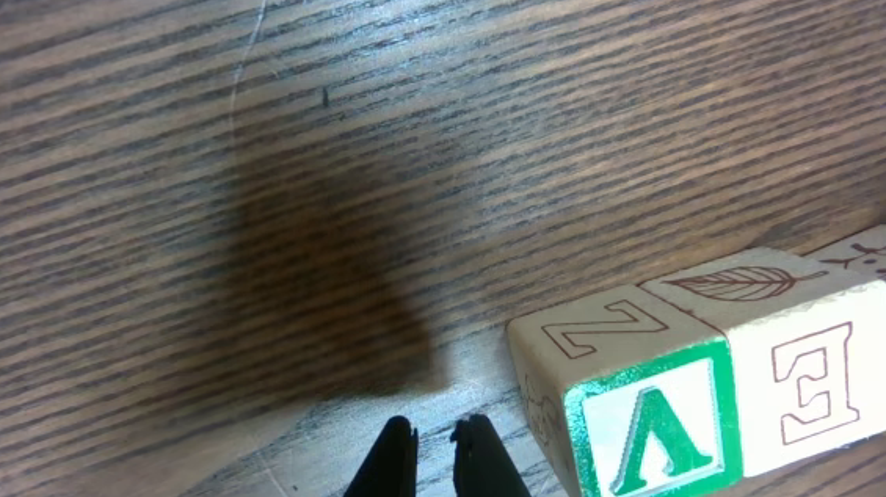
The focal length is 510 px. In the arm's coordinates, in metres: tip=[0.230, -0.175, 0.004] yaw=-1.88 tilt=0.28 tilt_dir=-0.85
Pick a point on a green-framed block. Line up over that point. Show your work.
Green-framed block: at (656, 435)
Where the gripper would land: (415, 403)
Error right in the picture ≈ 0.036 m
Error up in the picture ≈ 0.007 m (measured in the arm's xy plane; from this camera angle, the point appears below the landing spot)
Picture right, in the arm's axes = (cos(yaw), sin(yaw)) = (cos(-1.88), sin(-1.88)) = (-0.304, -0.953)
Picture up, in the arm's axes = (-sin(yaw), cos(yaw)) = (0.953, -0.304)
Move = error right × picture right + error up × picture up = 0.036 × (-0.304, -0.953) + 0.007 × (0.953, -0.304) = (-0.004, -0.036) m
Goal = tip + move = (0.230, -0.175) + (-0.004, -0.036) = (0.226, -0.211) m
Distance to move = √((-0.004)² + (-0.036)²) = 0.036 m
Lined up before moving (within 0.02 m)? 0.036 ≥ 0.02, so no
